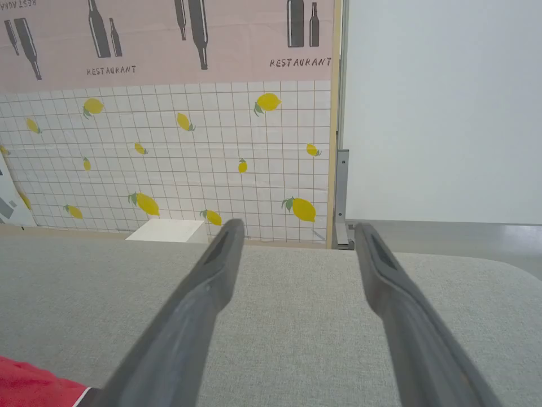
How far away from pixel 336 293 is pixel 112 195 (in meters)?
1.005

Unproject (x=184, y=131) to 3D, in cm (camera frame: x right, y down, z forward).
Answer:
(-28.0, -23.3, 92.4)

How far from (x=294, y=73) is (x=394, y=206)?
63.5 cm

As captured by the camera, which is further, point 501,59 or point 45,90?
point 45,90

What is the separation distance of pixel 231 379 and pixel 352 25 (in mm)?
971

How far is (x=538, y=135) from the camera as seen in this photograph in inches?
34.64

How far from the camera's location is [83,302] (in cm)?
37.1

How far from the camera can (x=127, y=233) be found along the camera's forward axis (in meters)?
1.153

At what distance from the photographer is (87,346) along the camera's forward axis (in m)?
0.306

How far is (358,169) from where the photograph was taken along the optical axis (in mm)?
1039

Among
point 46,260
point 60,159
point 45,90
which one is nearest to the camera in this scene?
point 46,260

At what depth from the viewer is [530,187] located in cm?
95.4

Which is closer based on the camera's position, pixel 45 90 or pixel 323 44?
pixel 323 44

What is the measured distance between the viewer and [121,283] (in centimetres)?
40.4

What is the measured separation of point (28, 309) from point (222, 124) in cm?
67.1

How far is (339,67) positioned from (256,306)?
77.7cm

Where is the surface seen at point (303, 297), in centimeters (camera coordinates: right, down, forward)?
(4.3, 12.1, 35.9)

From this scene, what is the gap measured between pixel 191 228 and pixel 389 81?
33.41 inches

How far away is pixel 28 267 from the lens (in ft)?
1.500

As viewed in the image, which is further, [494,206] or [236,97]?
[494,206]

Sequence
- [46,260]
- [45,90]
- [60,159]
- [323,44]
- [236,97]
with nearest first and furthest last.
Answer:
[46,260]
[323,44]
[236,97]
[45,90]
[60,159]

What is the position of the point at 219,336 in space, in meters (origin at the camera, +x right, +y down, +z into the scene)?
(-0.056, 0.146, 0.309)

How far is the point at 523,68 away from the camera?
80.8 centimetres
